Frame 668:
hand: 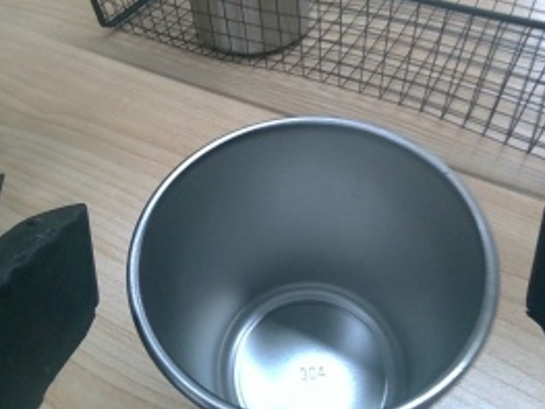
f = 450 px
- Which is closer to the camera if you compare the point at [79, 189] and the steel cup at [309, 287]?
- the steel cup at [309, 287]
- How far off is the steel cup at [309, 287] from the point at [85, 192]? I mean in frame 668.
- 0.158m
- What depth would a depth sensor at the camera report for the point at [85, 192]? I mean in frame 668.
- 0.261m
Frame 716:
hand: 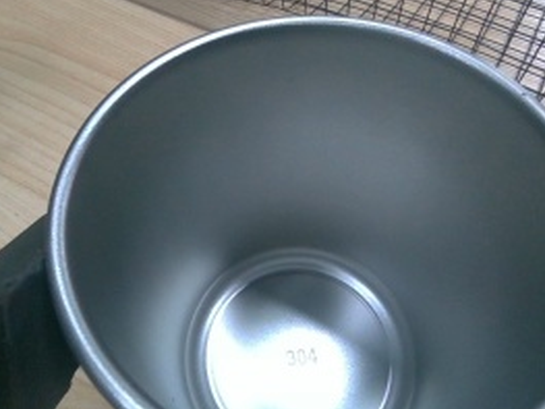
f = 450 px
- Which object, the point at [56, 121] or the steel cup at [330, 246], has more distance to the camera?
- the point at [56, 121]
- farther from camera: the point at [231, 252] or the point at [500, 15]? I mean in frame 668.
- the point at [500, 15]
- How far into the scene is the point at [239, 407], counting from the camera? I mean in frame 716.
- 0.100m
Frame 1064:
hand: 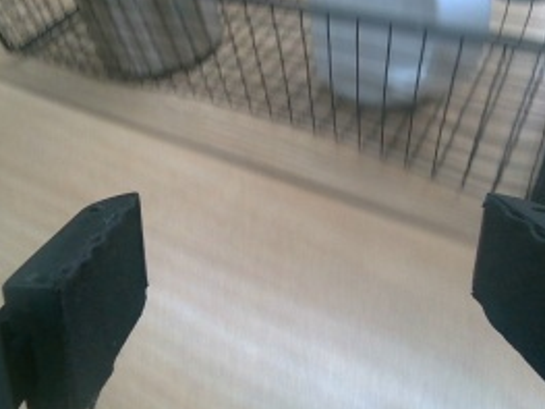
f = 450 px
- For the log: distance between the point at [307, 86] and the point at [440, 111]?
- 0.078m
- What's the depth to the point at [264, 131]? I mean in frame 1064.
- 0.249m
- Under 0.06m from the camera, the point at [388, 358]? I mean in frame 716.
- no
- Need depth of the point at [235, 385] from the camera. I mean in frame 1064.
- 0.165m
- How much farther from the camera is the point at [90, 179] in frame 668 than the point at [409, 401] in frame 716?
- 0.169m
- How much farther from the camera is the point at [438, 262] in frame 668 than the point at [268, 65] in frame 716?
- 0.038m
